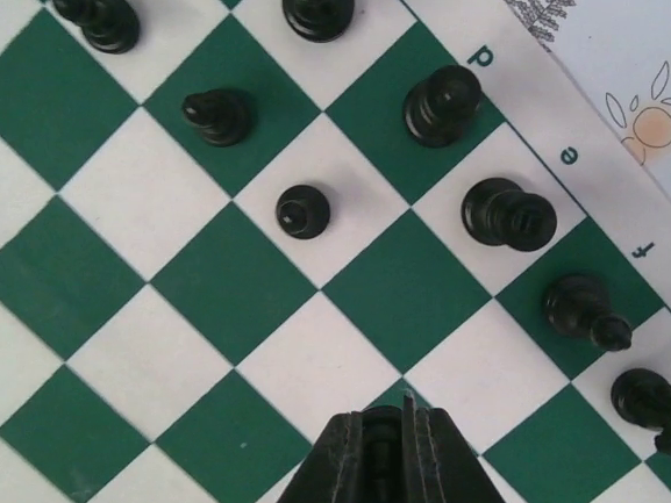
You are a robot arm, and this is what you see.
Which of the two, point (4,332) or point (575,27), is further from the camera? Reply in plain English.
Between point (575,27) and point (4,332), the one that lies farther from the camera is point (4,332).

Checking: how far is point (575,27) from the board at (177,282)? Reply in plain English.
Going straight from point (575,27) to the board at (177,282) covers 0.137 m.

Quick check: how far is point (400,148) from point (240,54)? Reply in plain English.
Point (240,54) lies at a distance from point (400,148) of about 0.052 m.

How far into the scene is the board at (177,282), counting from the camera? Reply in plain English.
In camera coordinates, the board at (177,282) has a depth of 0.156 m.

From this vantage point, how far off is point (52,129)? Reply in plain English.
Point (52,129) sits 0.153 m from the camera.

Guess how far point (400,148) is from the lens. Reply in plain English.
From where the picture was taken, point (400,148) is about 0.143 m away.

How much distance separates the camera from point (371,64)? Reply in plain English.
The camera is separated from point (371,64) by 0.141 m.

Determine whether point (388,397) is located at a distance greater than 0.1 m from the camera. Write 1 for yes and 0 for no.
1

